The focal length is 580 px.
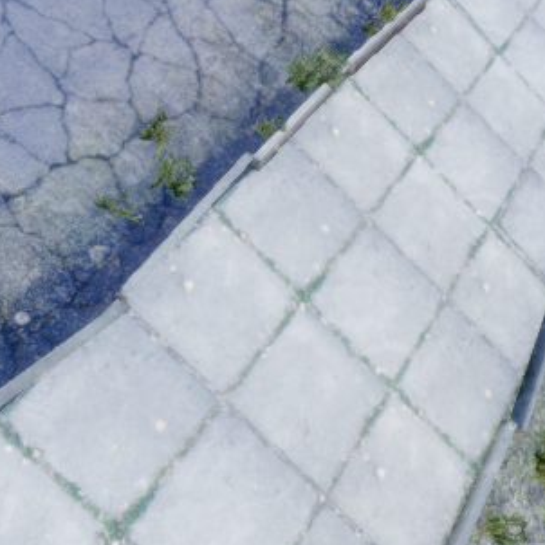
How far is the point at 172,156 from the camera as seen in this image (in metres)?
4.37

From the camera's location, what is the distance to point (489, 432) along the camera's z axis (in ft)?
16.3

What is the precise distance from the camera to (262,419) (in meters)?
4.16

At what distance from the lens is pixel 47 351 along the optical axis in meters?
3.71

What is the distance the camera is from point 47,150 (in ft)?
13.1

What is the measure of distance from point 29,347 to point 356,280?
8.18 ft

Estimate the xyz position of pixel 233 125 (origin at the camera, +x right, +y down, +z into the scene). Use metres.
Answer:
(-0.32, -1.22, 4.66)

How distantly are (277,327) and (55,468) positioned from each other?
1.72m

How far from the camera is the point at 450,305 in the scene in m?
5.12

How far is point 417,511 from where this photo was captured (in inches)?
177

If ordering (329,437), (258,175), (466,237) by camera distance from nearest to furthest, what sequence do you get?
(329,437)
(258,175)
(466,237)

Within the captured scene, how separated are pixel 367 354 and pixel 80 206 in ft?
8.02

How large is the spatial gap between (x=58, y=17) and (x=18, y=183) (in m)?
1.40

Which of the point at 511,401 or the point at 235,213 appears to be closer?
the point at 235,213

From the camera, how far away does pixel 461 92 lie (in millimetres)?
5902

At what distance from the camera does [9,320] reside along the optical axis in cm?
366

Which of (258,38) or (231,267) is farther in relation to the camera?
(258,38)

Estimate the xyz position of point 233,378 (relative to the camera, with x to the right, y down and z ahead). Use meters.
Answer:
(-0.27, 0.72, 4.16)

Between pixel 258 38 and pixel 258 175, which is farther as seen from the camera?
pixel 258 38

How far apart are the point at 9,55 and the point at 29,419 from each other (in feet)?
8.24

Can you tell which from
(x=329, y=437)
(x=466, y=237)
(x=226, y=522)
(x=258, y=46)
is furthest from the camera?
(x=466, y=237)

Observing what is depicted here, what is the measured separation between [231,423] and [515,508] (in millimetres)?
2540

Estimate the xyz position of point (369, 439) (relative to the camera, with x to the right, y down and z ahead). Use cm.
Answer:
(73, 123, 448)
